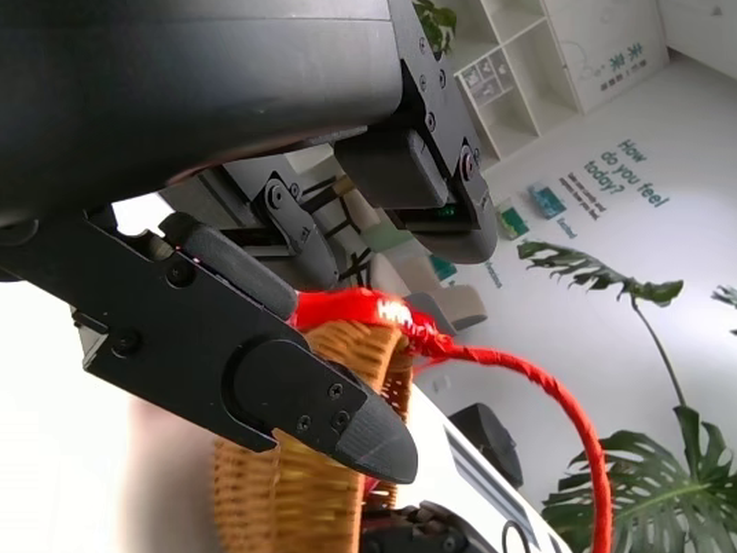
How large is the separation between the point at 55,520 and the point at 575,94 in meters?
4.18

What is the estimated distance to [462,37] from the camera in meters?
3.75

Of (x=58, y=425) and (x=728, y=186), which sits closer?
(x=58, y=425)

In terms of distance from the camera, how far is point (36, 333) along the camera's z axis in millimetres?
305

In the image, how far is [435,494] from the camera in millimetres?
692

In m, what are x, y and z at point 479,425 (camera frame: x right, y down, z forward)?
(0.475, 0.637, 2.328)

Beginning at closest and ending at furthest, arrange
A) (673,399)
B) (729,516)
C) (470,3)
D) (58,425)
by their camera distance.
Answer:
1. (58,425)
2. (729,516)
3. (673,399)
4. (470,3)

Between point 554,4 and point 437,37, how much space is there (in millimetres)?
787

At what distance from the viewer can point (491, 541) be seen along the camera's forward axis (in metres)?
0.78

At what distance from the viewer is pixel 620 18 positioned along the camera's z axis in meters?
3.51

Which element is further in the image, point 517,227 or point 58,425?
point 517,227

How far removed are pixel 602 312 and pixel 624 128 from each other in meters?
1.46

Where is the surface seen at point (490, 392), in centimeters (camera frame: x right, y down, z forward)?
(67.8, 64.5, 301.8)

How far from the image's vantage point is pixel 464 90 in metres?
3.82

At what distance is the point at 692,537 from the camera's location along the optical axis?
4.223ft

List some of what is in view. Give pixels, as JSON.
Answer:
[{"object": "basket", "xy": [296, 506]}]

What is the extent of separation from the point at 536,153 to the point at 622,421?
2147 mm

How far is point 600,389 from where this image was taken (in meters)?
2.67
